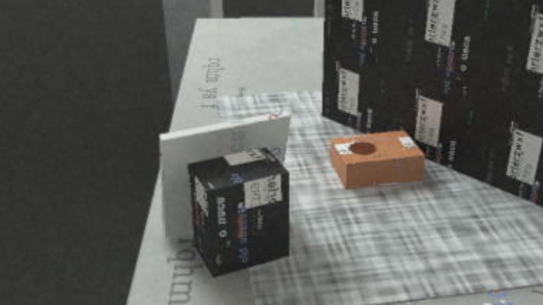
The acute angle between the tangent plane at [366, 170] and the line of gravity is 1°.
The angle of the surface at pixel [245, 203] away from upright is 0°.
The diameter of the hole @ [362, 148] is 2.3 cm.
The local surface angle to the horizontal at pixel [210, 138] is 75°.
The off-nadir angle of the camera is 62°.
